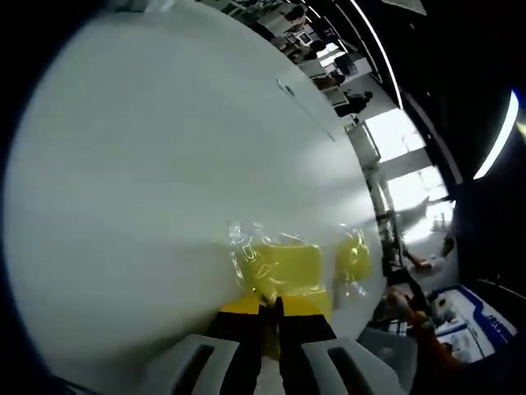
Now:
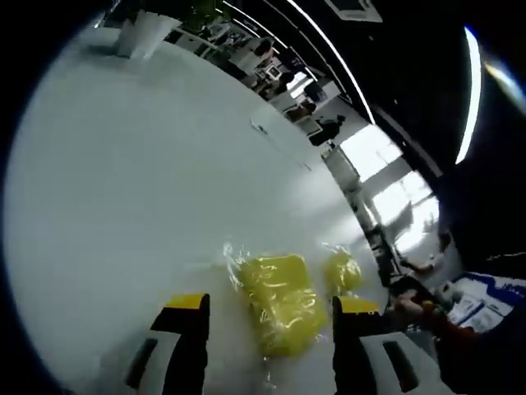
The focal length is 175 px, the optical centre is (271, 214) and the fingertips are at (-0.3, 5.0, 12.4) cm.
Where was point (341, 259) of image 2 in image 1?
[354, 244]
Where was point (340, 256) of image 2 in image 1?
[354, 241]
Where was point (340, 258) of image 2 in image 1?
[354, 243]
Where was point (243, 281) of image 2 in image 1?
[248, 273]
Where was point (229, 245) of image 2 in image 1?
[238, 228]
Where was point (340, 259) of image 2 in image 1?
[354, 244]
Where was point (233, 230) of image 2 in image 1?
[246, 204]
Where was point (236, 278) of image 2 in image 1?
[240, 269]
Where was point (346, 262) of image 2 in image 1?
[358, 249]
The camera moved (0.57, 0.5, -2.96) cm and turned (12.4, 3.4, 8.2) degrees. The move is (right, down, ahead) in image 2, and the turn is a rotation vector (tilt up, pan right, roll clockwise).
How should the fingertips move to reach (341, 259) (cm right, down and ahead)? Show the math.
In image 1: (354, 244)
Lens distortion: too large to triangulate
Depth by eye ≈ 29.5 cm
Right of the camera ≈ 12.7 cm
Down from the camera ≈ 8.4 cm
Offset = (right, down, depth) - fingertips = (12.7, 8.4, 29.5) - (-0.3, 5.0, 12.4) = (13.0, 3.4, 17.1) cm
If I closed now, would that point be between the fingertips? no
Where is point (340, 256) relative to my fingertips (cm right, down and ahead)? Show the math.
In image 1: (354, 241)
Lens distortion: too large to triangulate
Depth by eye ≈ 30.3 cm
Right of the camera ≈ 12.9 cm
Down from the camera ≈ 7.9 cm
Offset = (right, down, depth) - fingertips = (12.9, 7.9, 30.3) - (-0.3, 5.0, 12.4) = (13.2, 2.9, 17.9) cm
If I closed now, would that point be between the fingertips? no
